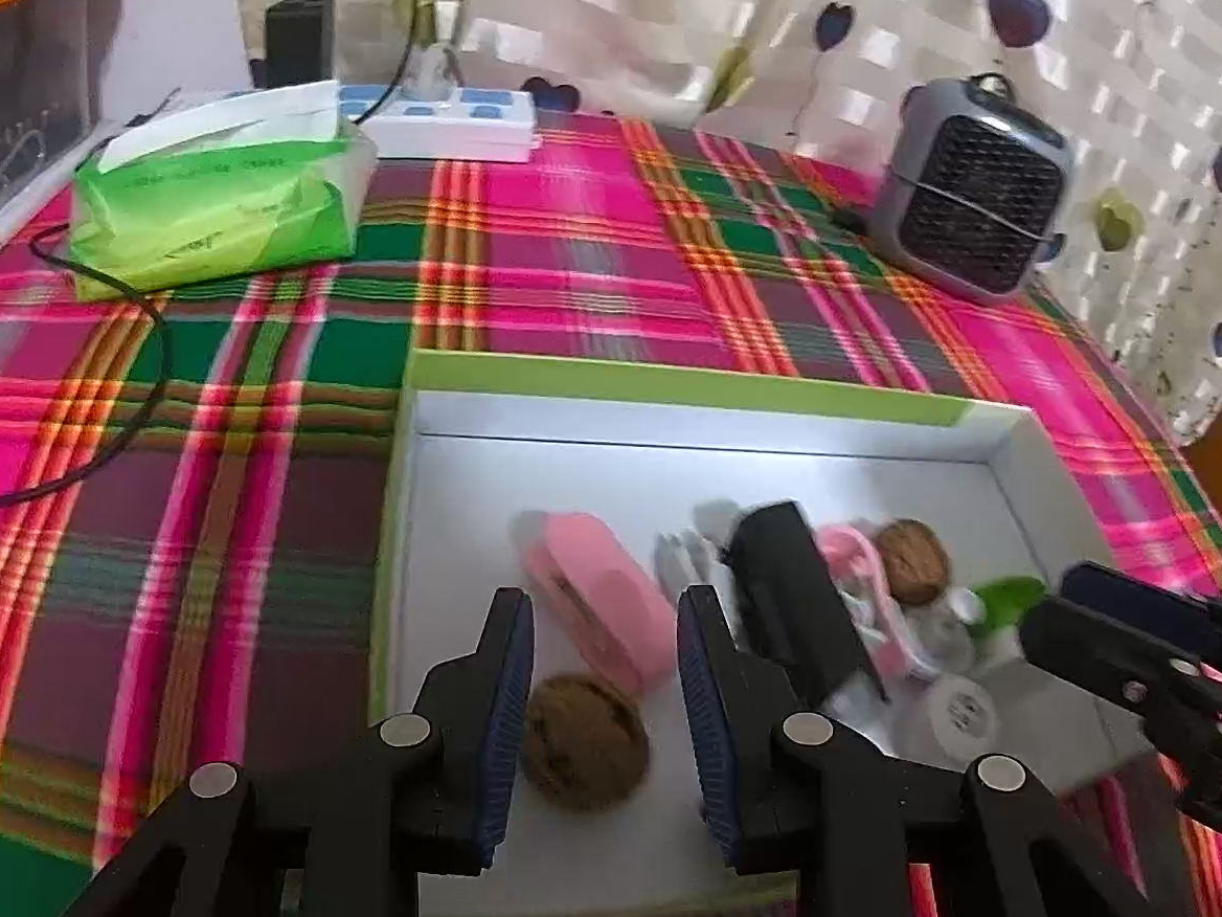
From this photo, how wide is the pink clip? Measured across, the pink clip comes to 2.6 cm.
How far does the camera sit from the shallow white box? Looking through the camera, the shallow white box is about 23.4 cm away.
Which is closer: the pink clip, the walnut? Weighing the pink clip against the walnut for camera distance, the nearer is the walnut.
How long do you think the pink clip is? At its longest, the pink clip measures roughly 5.1 cm.
